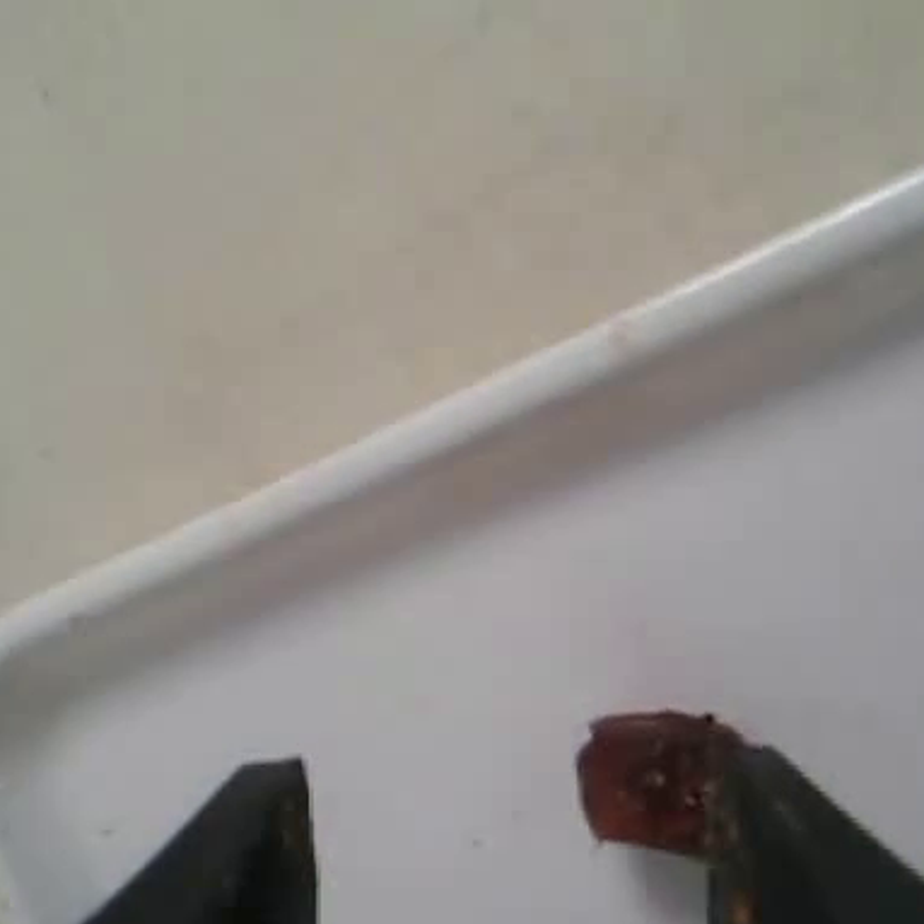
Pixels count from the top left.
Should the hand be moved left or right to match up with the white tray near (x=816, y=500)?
Confirmed: right.
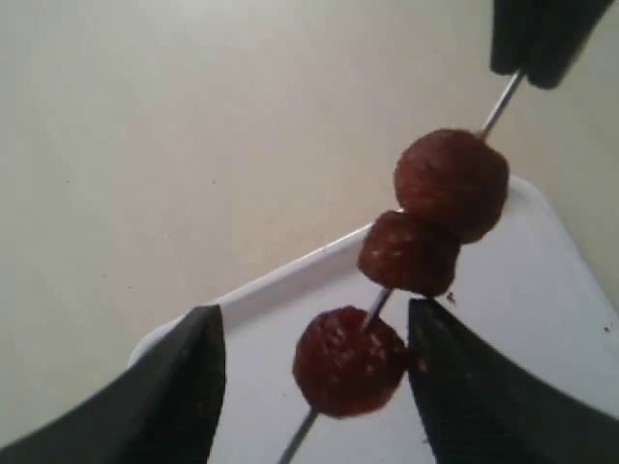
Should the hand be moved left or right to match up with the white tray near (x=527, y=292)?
Confirmed: right.
